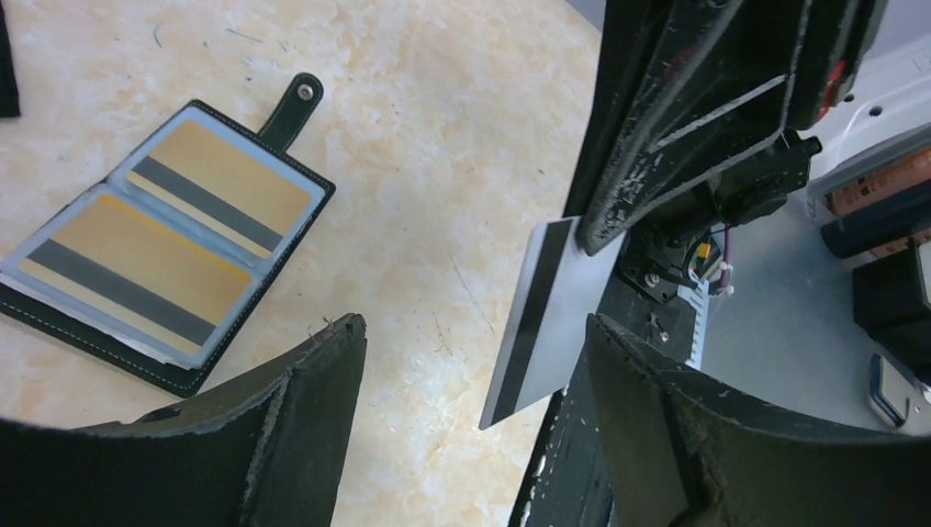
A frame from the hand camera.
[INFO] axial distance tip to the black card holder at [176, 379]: 0.026 m
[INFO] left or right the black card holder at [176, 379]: left
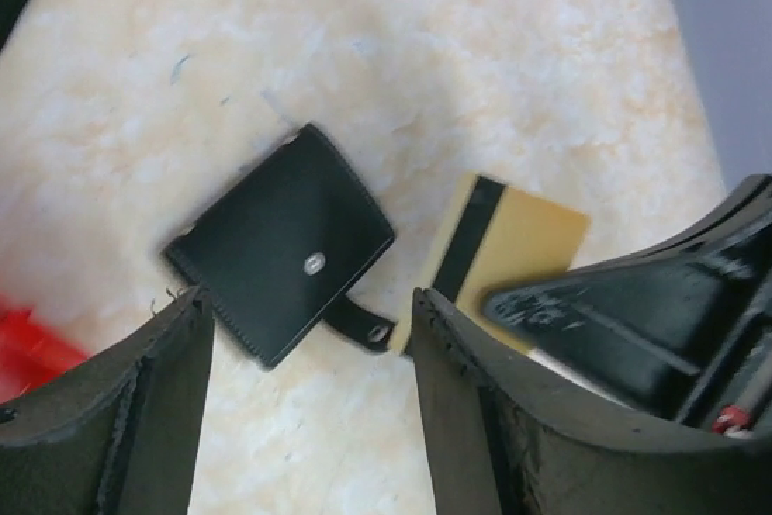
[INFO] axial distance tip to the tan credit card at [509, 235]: 0.076 m
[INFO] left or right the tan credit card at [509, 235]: right
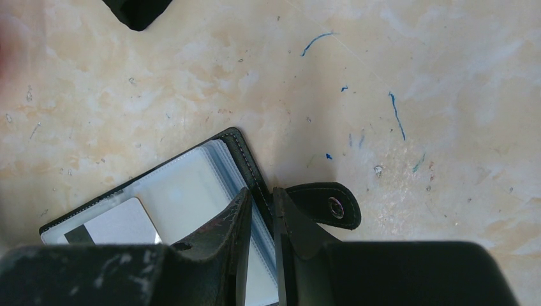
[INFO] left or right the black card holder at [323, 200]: right
